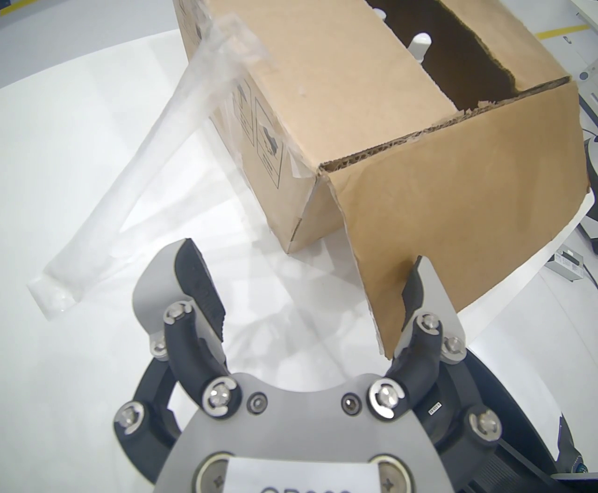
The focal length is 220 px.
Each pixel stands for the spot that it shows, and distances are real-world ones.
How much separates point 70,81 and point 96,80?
3.3 cm

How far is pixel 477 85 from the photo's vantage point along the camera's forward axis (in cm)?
18.7

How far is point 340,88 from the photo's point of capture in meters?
0.122

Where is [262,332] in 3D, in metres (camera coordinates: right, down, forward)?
(-0.043, 0.088, 0.227)

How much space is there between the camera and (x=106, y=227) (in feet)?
0.750

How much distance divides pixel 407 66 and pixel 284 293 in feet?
0.709

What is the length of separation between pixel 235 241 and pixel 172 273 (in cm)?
16.8

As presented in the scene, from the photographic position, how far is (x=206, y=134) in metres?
0.278

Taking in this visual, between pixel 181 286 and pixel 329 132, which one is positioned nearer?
pixel 181 286

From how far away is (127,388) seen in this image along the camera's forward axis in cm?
19.3

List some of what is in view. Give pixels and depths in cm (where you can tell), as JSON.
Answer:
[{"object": "box", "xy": [365, 106], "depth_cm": 12.2}, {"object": "cropped label", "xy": [299, 476]}]

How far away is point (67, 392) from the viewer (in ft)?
0.599

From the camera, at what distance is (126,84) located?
0.277m

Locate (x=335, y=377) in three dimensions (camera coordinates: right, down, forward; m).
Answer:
(0.031, 0.135, 0.226)

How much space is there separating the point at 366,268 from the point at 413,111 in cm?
9.8

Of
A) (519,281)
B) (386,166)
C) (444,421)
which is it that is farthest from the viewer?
(519,281)

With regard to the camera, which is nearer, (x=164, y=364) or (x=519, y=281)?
(x=164, y=364)

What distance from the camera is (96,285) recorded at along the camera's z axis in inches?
8.36
